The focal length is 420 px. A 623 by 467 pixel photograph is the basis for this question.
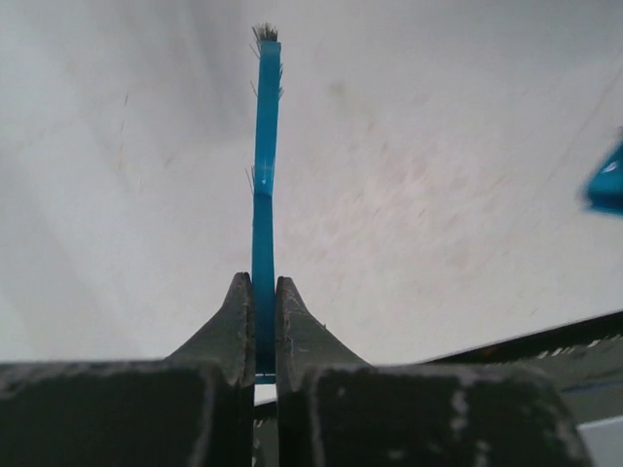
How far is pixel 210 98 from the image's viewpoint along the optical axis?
270 millimetres

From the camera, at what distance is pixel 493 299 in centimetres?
37.8

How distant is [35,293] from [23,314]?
28mm

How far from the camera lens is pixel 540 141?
310mm

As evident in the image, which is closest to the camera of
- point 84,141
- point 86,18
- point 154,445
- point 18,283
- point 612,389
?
point 154,445

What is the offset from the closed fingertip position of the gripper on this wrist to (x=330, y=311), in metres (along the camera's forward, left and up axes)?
(0.219, -0.030, -0.050)

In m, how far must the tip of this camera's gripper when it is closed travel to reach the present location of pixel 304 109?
0.166

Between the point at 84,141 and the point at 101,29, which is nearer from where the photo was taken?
the point at 101,29

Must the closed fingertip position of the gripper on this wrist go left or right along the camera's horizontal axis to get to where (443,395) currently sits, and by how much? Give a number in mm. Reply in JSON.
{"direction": "right", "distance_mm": 25}

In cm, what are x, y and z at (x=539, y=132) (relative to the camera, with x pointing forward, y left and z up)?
(30.6, -15.9, 7.1)

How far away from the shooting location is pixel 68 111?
263 mm

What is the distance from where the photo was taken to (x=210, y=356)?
0.251 feet

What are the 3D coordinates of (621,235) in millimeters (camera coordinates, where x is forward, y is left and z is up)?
(358, -249, -2)

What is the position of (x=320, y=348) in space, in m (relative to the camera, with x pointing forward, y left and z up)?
(0.082, -0.002, -0.023)

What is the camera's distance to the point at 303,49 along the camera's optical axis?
0.859 feet

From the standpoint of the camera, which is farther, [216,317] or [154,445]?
[216,317]

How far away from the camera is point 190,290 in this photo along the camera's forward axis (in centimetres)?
34.2

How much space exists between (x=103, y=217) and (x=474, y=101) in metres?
0.276

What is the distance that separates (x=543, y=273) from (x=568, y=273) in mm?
21

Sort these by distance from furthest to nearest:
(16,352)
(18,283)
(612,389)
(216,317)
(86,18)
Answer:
(612,389), (16,352), (18,283), (86,18), (216,317)

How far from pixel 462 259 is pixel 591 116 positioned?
13.3 cm

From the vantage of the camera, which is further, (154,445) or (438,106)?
(438,106)

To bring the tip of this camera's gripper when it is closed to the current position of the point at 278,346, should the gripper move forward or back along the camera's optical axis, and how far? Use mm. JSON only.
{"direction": "back", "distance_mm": 63}

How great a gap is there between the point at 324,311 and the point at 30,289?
0.248 metres

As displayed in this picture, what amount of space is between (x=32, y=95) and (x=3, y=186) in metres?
0.074

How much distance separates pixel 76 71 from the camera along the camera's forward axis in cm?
25.2

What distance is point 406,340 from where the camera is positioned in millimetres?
393
